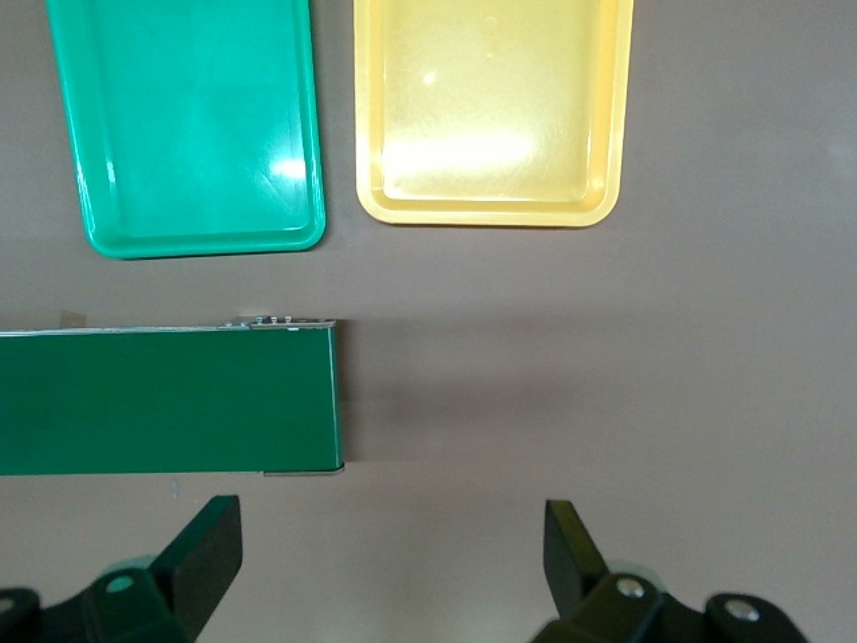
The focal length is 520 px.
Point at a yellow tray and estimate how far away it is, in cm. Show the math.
Location: (492, 99)
Edges: (356, 113), (623, 113)
Size in the image = 623 - 356 = 267 px
Actual size ≈ 26.5 cm
Distance from the camera = focal length × actual size / size in the image = 520 × 26.5 / 267 = 51.6 cm
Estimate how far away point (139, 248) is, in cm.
54.2
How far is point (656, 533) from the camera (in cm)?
61.2
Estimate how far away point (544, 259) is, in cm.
55.5
